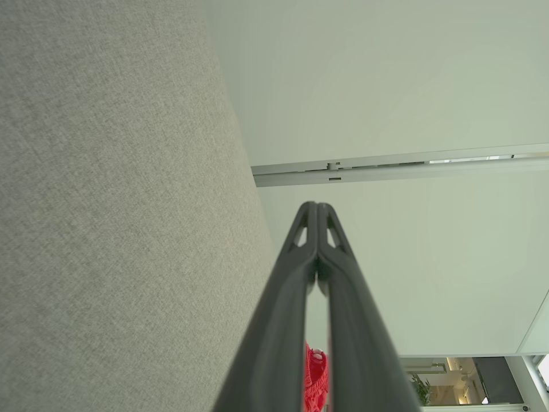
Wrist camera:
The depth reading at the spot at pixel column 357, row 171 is 73.4 cm.
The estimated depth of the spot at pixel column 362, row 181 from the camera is 74.9 cm.
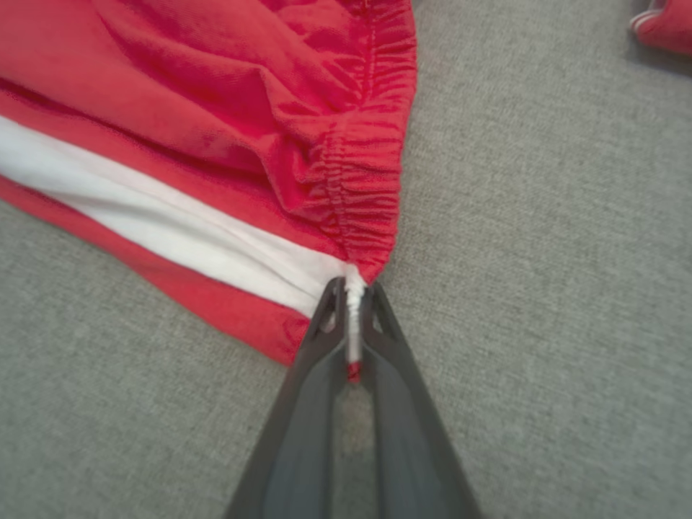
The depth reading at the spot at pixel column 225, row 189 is 10.3 cm.
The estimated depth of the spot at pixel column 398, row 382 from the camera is 6.7 cm.
